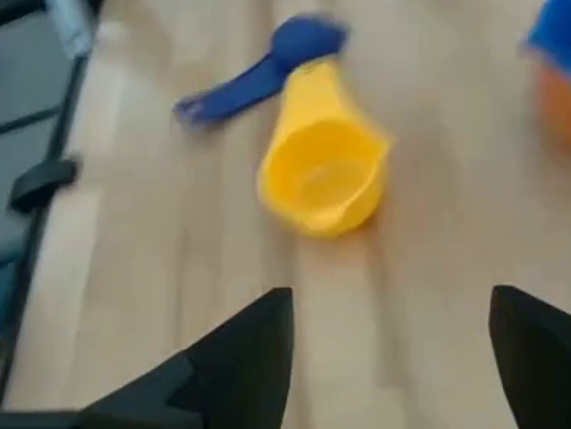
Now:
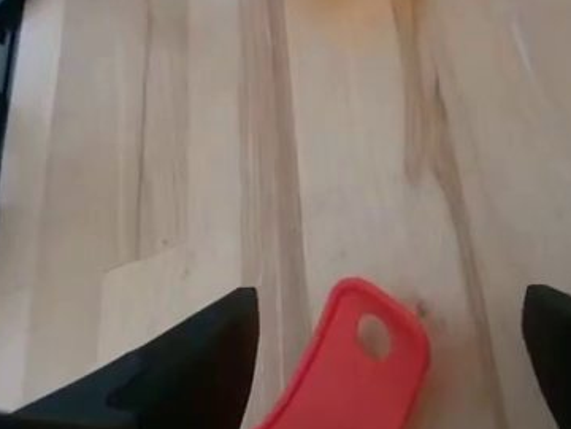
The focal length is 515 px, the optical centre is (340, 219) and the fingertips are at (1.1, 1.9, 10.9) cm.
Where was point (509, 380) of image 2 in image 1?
out of view
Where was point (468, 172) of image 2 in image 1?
[417, 387]
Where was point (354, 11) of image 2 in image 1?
[345, 275]
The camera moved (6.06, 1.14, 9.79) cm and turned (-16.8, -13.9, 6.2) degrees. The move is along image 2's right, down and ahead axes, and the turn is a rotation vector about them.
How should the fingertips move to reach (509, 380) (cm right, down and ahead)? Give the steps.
Same point in image 1: out of view, so can't triangulate
Depth ≈ 10.5 cm
Right of the camera = (x - centre x) × depth / focal length = (509 - 340) × 10.5 / 515 = 3.4 cm
Down from the camera = (y - centre y) × depth / focal length = (380 - 219) × 10.5 / 515 = 3.3 cm
From the fingertips = (right, down, depth) - fingertips = (3.4, 3.3, 10.5) - (1.1, 1.9, 10.9) = (2.3, 1.4, -0.4) cm
Between the fingers? maybe
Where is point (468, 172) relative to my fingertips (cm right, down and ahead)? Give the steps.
Same point in image 1: (417, 387)
Lens distortion: small
Corrected for the turn = (417, 387) rotated by (16.8, 13.9, -6.2) degrees = (556, 220)
Disparity in x = 556 - 468 = 88 px
Pixels from centre = 556 - 340 = 216 px
Depth = (focal length × move right - pixels from centre × move ahead) / disparity = (515 × 6.06 - 216 × 9.79) / 88 = (3120.9 - 2114.64) / 88 = 1006.26 / 88 = 11.4 cm
Right of the camera = (x - centre x) × depth / focal length = (468 - 340) × 11.4 / 515 = 2.8 cm
Down from the camera = (y - centre y) × depth / focal length = (172 - 219) × 11.4 / 515 = -1.0 cm
From the fingertips = (right, down, depth) - fingertips = (2.8, -1.0, 11.4) - (1.1, 1.9, 10.9) = (1.7, -2.9, 0.5) cm
Between the fingers? no
